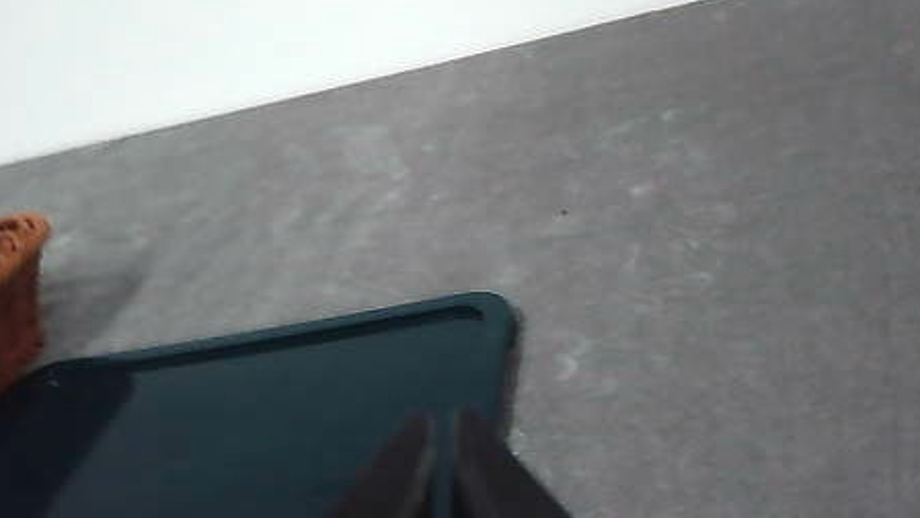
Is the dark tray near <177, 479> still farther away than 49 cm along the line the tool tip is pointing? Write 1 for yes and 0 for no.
0
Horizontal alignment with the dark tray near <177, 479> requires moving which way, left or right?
The dark tray near <177, 479> is positioned to the gripper's left.
